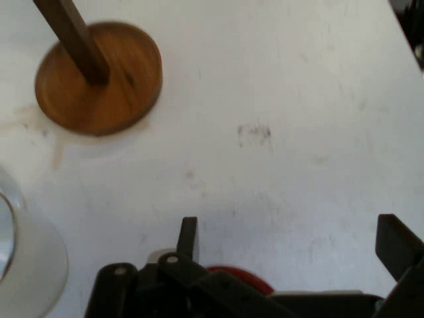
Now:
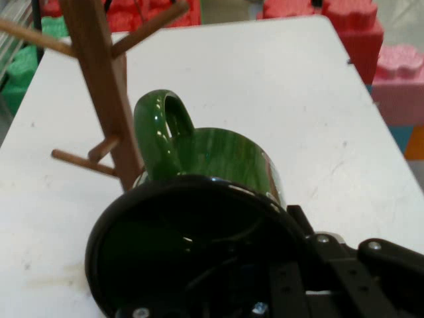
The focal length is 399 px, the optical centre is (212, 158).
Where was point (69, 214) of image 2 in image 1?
[12, 61]
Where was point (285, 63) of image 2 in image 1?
out of view
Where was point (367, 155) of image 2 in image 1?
out of view
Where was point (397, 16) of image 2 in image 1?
out of view
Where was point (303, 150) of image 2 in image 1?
out of view
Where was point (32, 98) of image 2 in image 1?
out of view
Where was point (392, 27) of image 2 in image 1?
out of view
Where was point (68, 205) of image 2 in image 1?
[9, 52]
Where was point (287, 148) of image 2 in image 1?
out of view
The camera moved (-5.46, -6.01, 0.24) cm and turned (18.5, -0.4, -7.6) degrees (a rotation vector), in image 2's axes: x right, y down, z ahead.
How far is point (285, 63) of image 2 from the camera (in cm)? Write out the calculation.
Match in image 1: out of view, so can't triangulate
Estimated depth ≈ 75.5 cm
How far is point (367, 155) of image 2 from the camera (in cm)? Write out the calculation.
Match in image 1: out of view, so can't triangulate
Estimated depth ≈ 56.6 cm
